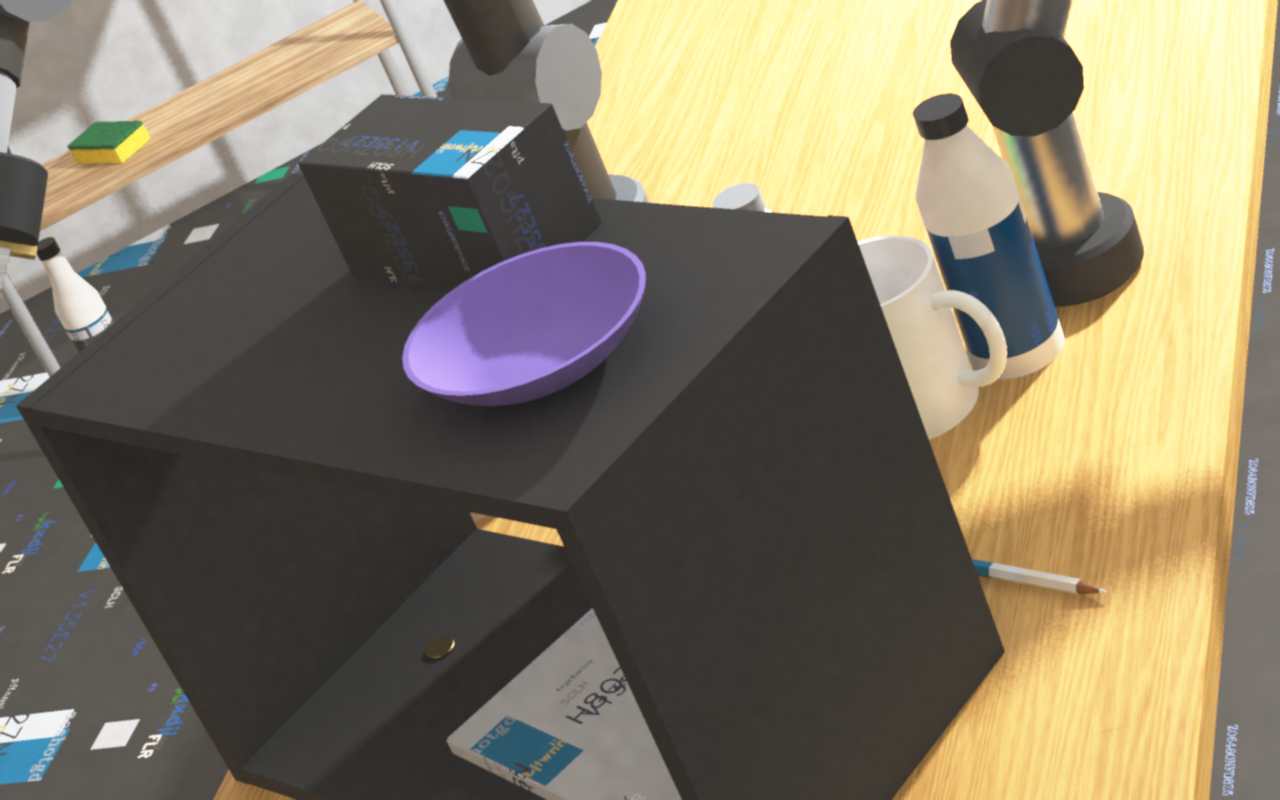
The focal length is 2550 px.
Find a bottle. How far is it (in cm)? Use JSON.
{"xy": [983, 239], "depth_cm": 148.5}
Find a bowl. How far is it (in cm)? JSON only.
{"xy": [527, 325], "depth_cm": 120.9}
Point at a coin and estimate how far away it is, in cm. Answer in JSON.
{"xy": [439, 648], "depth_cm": 149.1}
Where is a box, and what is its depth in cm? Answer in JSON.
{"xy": [447, 187], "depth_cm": 122.1}
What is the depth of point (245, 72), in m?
3.340
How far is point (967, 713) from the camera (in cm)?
130.5
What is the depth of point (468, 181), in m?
1.207
